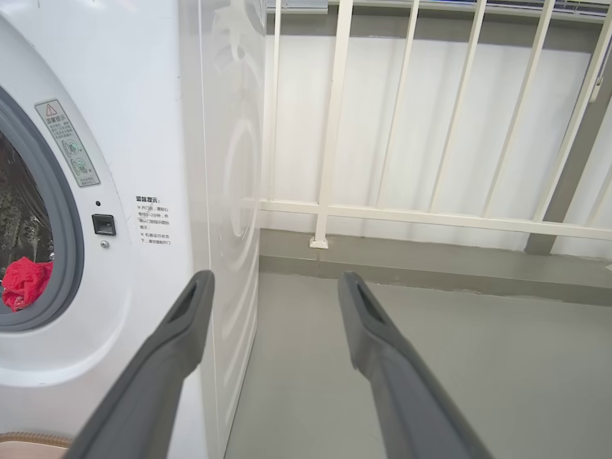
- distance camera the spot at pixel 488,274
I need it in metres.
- Its depth is about 1.216 m.
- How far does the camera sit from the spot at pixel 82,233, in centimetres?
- It's about 30.9 cm away.
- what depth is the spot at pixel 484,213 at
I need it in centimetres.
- About 127.8 cm.
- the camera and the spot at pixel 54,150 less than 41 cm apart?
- Yes.
